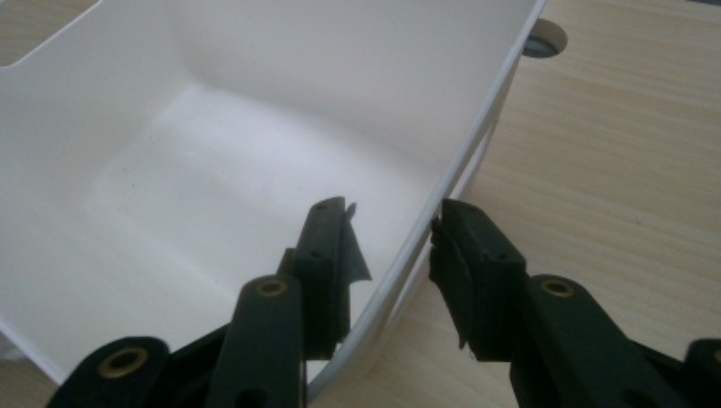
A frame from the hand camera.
estimated depth of the spot at (135, 138) (m) ... 0.273
further back: the spot at (533, 118) or the spot at (184, 376) ... spot at (533, 118)
point-to-point distance the spot at (624, 157)–the spot at (716, 286) (m) ... 0.092
